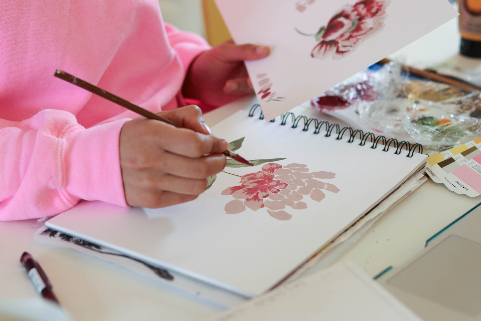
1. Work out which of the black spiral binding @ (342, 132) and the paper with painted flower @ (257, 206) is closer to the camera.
paper with painted flower
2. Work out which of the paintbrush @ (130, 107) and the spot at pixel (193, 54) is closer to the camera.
paintbrush @ (130, 107)
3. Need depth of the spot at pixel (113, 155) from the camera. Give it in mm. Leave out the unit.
528
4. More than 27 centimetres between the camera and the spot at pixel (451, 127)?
yes
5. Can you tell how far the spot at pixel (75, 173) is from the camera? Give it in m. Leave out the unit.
0.54
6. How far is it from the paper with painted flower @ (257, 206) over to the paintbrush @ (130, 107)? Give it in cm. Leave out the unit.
15
